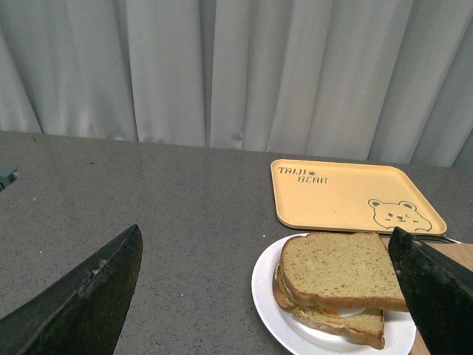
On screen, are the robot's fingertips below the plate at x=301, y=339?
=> no
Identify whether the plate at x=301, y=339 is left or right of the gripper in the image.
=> right
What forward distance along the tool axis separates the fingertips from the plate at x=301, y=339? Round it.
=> 0.11 metres
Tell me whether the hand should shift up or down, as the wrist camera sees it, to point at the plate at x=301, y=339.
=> down
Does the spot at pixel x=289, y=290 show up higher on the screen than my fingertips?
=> no
